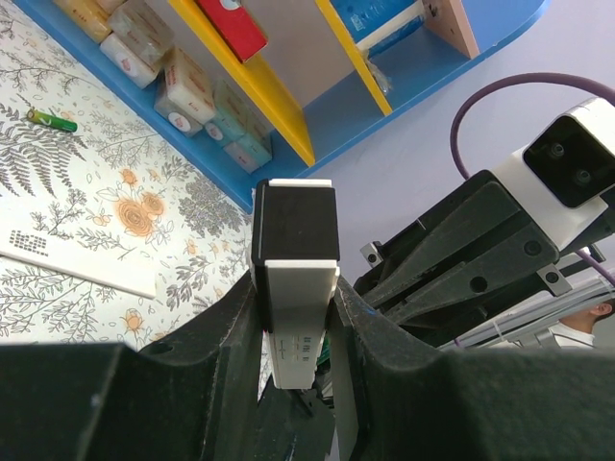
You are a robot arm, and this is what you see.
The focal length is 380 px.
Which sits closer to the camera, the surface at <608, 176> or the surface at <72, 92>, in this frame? The surface at <608, 176> is closer to the camera.
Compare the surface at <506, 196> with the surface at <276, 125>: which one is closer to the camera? That's the surface at <506, 196>.
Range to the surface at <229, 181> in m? About 0.599 m from the camera.
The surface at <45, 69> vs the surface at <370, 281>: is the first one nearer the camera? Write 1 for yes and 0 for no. 0
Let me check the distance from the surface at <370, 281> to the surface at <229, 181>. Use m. Best guess: 0.410 m.
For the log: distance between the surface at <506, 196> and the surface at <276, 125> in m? My estimate is 0.383 m.
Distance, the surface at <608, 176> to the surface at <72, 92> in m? Around 0.473 m.
